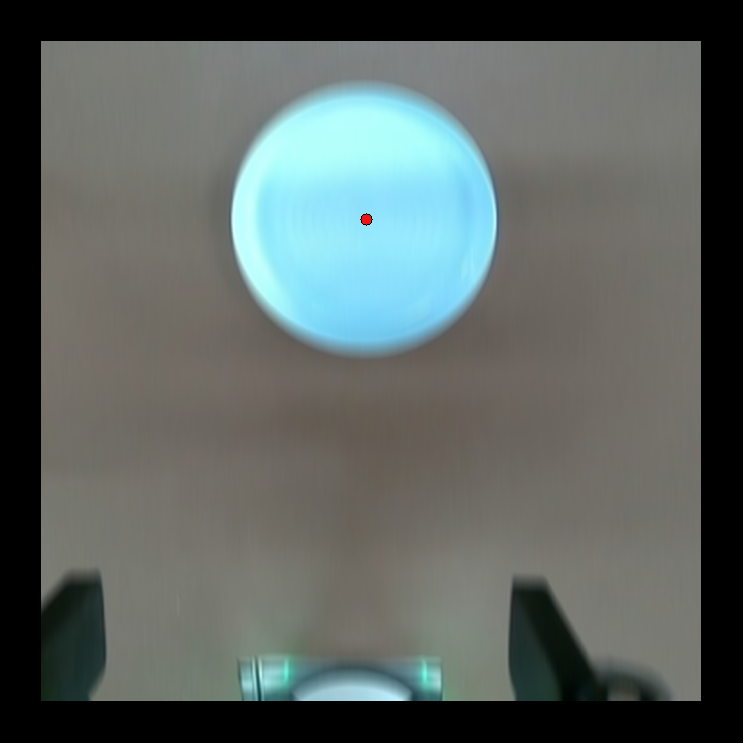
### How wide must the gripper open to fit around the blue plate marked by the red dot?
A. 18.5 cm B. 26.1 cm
A

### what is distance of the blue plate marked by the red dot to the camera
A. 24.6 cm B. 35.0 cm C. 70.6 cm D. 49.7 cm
D

